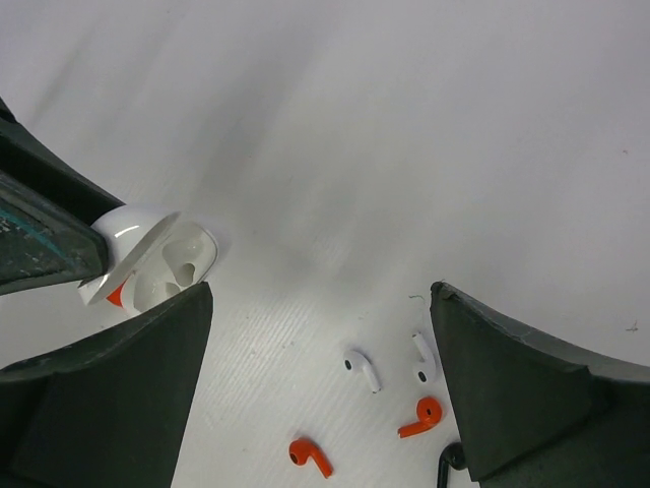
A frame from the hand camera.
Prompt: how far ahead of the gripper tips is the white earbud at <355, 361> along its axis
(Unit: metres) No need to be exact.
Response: roughly 0.02 metres

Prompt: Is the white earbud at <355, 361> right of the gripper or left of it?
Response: right

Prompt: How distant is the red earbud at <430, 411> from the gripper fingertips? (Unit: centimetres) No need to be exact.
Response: roughly 14 centimetres

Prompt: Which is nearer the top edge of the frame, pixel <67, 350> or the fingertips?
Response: the fingertips

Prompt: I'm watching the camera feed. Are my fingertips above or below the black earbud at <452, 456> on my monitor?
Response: above

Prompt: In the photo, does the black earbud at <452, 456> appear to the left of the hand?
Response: no

